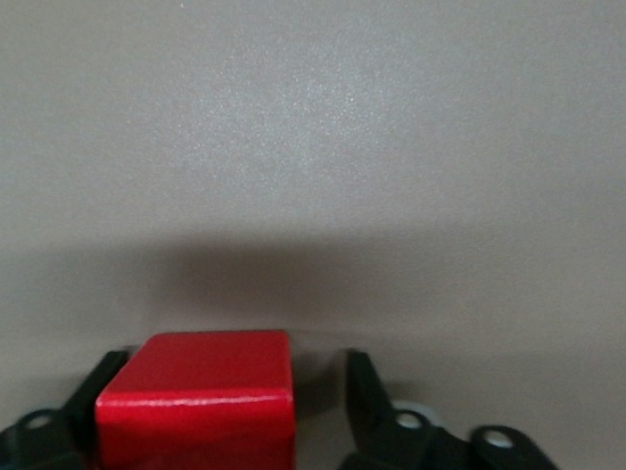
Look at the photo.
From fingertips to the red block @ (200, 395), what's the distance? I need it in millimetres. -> About 60 millimeters from the red block @ (200, 395).
